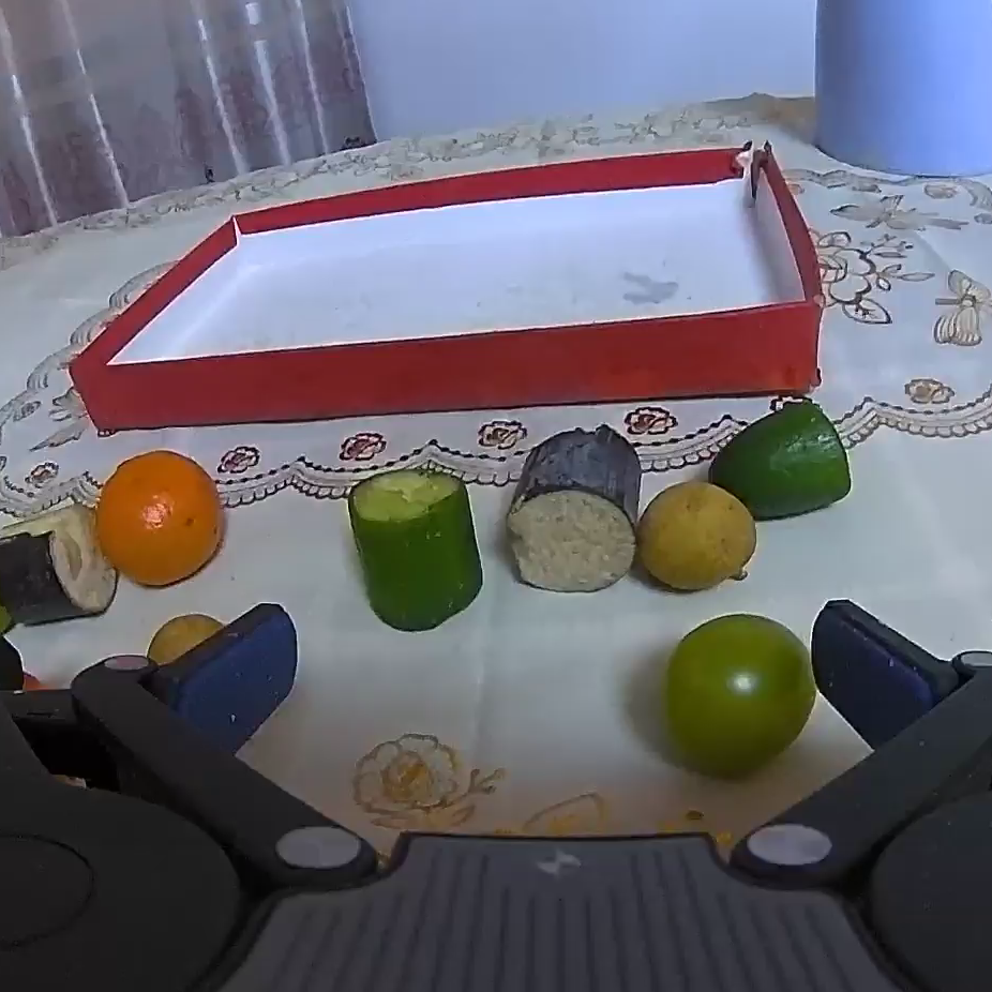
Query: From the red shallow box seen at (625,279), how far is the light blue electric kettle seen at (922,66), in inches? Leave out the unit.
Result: 10.3
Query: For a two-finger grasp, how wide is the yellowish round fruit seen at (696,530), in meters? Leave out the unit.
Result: 0.030
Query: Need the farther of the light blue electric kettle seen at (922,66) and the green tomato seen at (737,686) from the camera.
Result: light blue electric kettle
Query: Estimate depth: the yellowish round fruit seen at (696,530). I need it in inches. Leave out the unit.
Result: 7.7
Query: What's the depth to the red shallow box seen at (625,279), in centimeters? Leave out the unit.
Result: 36.5
